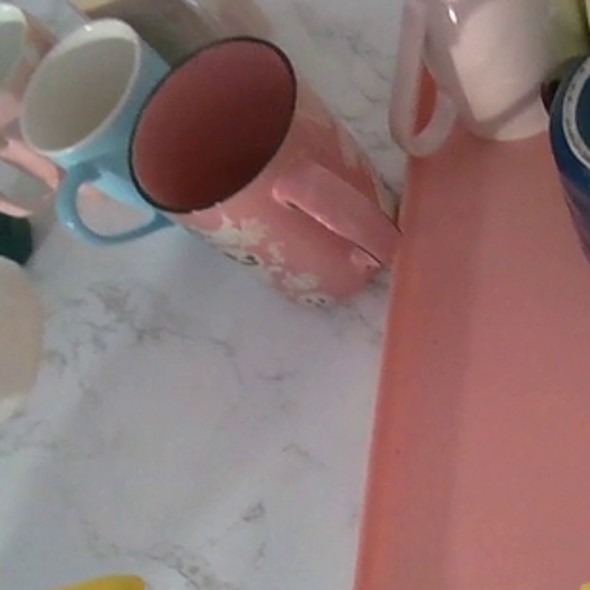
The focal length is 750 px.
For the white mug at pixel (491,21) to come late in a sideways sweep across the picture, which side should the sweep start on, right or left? left
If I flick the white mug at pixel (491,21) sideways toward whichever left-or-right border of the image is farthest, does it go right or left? left
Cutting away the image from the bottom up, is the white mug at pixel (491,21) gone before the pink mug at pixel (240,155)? no
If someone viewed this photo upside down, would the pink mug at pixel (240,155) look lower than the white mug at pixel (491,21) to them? no
